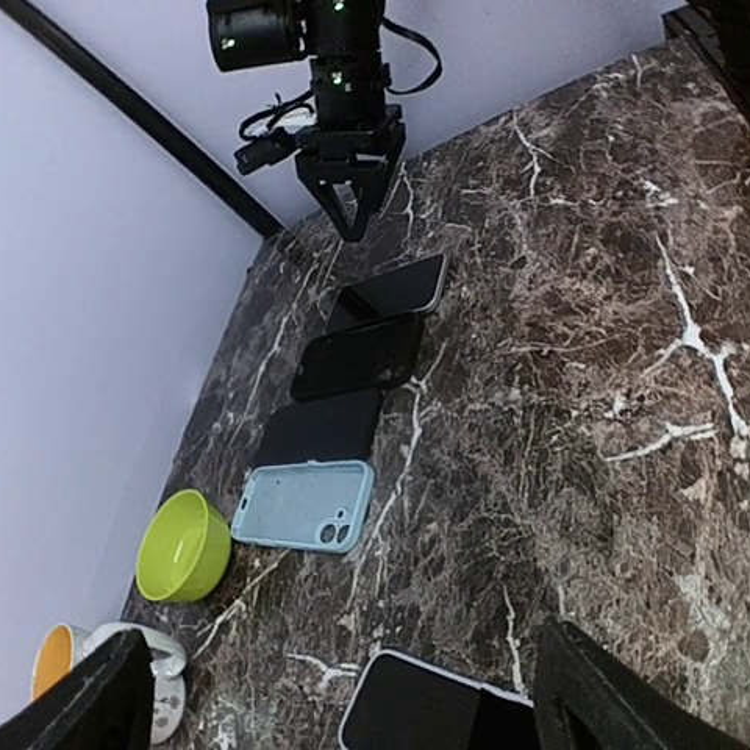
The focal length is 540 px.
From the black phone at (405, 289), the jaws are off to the left as seen in the photo.
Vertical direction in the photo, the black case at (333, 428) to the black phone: up.
